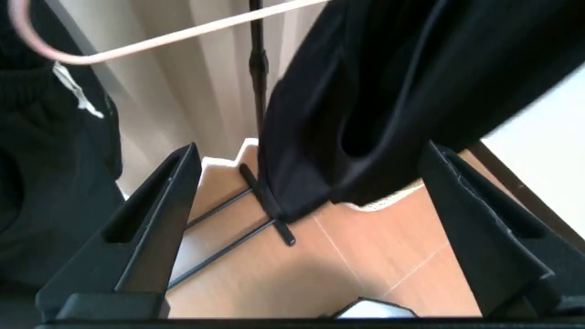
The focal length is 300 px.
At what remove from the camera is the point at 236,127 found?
3.671 feet

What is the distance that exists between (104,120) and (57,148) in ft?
0.823

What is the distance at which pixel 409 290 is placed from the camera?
3.639ft

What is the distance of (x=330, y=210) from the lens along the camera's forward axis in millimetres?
1262

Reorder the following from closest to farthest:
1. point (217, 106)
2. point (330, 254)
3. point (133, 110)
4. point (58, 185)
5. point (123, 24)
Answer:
point (58, 185)
point (123, 24)
point (133, 110)
point (217, 106)
point (330, 254)

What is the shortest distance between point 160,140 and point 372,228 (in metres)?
0.879

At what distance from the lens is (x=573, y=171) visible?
106.8 cm

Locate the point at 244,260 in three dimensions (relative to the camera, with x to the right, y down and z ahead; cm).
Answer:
(-17.6, 37.3, 114.9)

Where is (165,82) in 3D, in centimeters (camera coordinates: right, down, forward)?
(-31.8, -21.2, 75.6)

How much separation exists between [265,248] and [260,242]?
0.029 meters

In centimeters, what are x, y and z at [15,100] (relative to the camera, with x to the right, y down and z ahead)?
(-25.6, -6.0, 27.3)

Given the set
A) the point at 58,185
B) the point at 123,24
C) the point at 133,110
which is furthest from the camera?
the point at 133,110

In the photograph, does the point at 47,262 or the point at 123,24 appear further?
the point at 123,24

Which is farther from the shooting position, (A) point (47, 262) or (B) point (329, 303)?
(B) point (329, 303)

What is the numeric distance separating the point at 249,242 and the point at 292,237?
174 mm

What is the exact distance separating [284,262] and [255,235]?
6.33 inches

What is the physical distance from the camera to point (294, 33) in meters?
0.808

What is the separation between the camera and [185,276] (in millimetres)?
1100

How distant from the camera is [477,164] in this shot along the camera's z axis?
1.396 metres

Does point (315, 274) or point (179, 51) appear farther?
point (315, 274)

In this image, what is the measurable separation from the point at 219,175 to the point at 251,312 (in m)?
0.577

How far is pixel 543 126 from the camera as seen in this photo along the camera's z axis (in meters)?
1.108

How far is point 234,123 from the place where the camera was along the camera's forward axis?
1.087 metres
